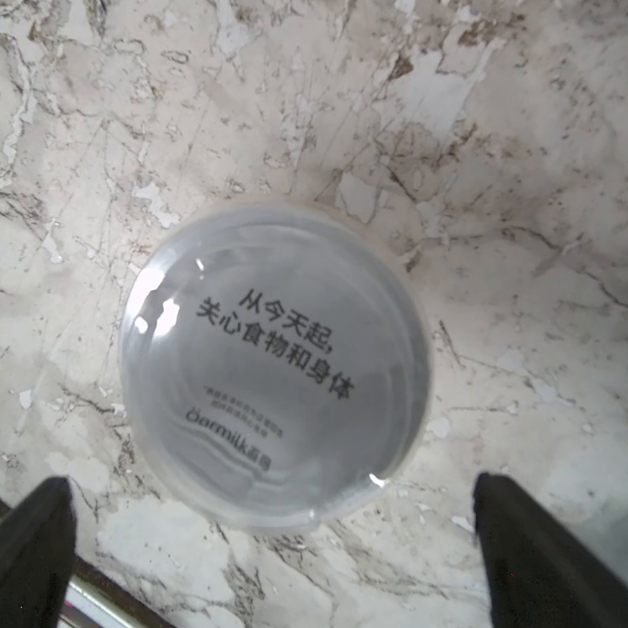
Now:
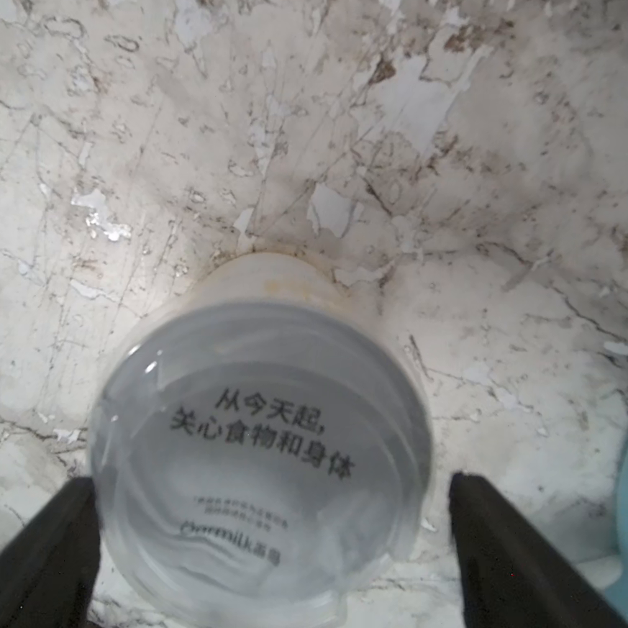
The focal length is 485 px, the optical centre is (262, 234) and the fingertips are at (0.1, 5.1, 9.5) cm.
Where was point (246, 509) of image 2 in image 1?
[248, 411]
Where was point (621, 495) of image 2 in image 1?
out of view
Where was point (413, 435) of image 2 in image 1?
[414, 370]
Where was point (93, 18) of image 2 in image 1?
[152, 37]
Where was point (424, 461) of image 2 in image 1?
[420, 399]
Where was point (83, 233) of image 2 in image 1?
[140, 221]
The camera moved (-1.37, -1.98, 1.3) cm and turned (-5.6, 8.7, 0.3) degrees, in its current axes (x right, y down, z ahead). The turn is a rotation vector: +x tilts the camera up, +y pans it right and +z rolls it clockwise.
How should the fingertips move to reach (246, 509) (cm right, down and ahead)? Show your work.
Match in image 1: (248, 411)
Lens distortion: small
Corrected for the turn = (248, 411) rotated by (5.6, -8.7, -0.3) degrees = (176, 361)
Shift in y = 361 − 509 = -148 px
Pixels from centre = 361 − 234 = 127 px
Depth = (focal length × move down − pixels from centre × move ahead) / shift = (485 × (-1.98) − 127 × 1.3) / (-148) = (-960.3 − 165.1) / (-148) = -1125.4 / (-148) = 7.6 cm
Right of the camera ≈ -0.3 cm
Down from the camera ≈ 4.0 cm
From the fingertips = (right, down, depth) − fingertips = (-0.3, 4.0, 7.6) − (0.1, 5.1, 9.5) = (-0.4, -1.1, -1.9) cm
Between the fingers? no
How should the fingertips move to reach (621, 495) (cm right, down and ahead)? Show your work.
Match in image 1: out of view, so can't triangulate
Depth by eye ≈ 15.7 cm
Right of the camera ≈ 11.6 cm
Down from the camera ≈ 7.9 cm
From the fingertips = (right, down, depth) − fingertips = (11.6, 7.9, 15.7) − (0.1, 5.1, 9.5) = (11.5, 2.8, 6.2) cm
Between the fingers? no
